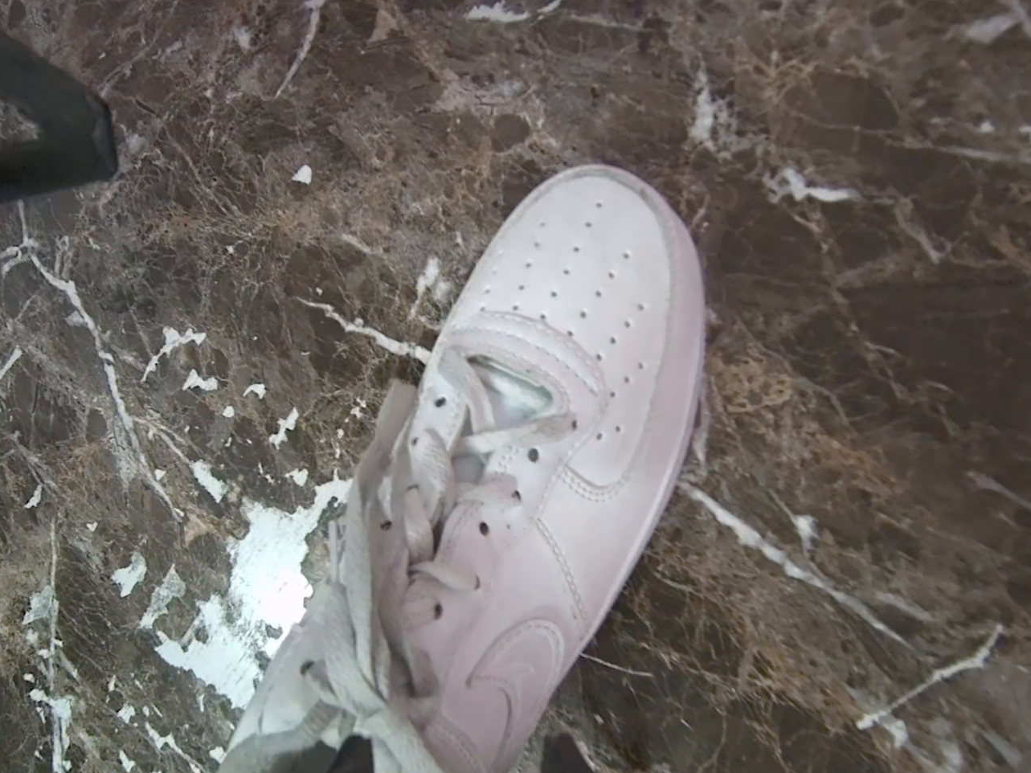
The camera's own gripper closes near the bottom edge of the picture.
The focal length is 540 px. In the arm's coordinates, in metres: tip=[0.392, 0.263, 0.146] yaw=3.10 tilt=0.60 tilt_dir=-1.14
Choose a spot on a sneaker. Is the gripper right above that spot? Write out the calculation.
Sneaker: pixel (520, 464)
Spot straight below the gripper: (517, 654)
Error right in the picture ≈ 0.001 m
Error up in the picture ≈ 0.052 m
Picture right, in the arm's axes = (cos(yaw), sin(yaw)) = (cos(3.10), sin(3.10)) = (-0.999, 0.042)
Picture up, in the arm's axes = (-sin(yaw), cos(yaw)) = (-0.042, -0.999)
Move = error right · picture right + error up · picture up = 0.001 · (-0.999, 0.042) + 0.052 · (-0.042, -0.999) = (-0.003, -0.052) m
Target = tip + move = (0.392, 0.263) + (-0.003, -0.052) = (0.389, 0.211) m
Distance to move = √((-0.003)² + (-0.052)²) = 0.052 m
Lined up (within 0.02 m)? 0.052 ≥ 0.02, so no
